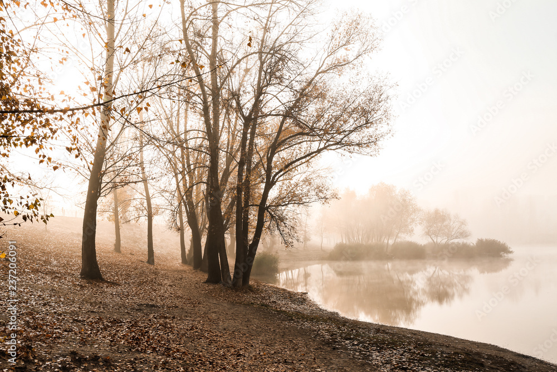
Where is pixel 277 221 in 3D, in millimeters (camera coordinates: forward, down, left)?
(14242, 1618, 39)

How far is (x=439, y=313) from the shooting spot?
16.0 meters

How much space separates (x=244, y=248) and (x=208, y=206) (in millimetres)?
2833

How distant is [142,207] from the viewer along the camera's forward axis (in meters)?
23.0

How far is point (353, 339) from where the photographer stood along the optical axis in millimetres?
9055

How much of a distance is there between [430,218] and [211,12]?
47.4 m

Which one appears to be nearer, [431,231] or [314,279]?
[314,279]

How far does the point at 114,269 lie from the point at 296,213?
9.39 meters

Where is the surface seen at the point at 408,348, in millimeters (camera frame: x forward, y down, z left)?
(8367, 4406, -3508)

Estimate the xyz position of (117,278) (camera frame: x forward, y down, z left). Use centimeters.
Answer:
(1347, 401, 703)

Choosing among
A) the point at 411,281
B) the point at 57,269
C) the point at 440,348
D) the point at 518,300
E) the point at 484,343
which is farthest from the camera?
the point at 411,281

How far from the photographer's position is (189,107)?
46.0 feet

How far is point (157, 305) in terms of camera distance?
10.2m

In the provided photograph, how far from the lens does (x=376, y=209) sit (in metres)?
49.5

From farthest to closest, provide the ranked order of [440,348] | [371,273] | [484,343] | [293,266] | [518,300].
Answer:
[293,266], [371,273], [518,300], [484,343], [440,348]

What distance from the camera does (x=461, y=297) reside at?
19.2m

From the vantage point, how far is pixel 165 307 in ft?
33.3

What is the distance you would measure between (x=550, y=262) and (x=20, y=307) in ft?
160

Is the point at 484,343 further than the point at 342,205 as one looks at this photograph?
No

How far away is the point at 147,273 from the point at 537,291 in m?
24.2

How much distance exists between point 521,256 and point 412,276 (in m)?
29.9

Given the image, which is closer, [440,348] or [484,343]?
[440,348]

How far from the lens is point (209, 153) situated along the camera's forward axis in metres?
13.9
